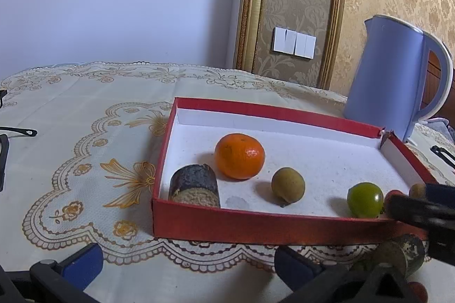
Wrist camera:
Query: Quick one: in the image, is the brown longan right of the blue electric kettle or left of it?
Result: left
Query: I need the blue electric kettle at the orange mandarin. Do I move it left or right in the picture?
Result: left
Query: Is the orange mandarin more than 0.02 metres wide from edge to edge?
Result: Yep
Query: To bring the blue electric kettle to the red box lid, should the robot move it toward the left or the right side of the image?
Result: left
Query: Which way sideways should the green tomato located at (365, 200) move so that it sits halfway across the photo horizontally?
Result: left
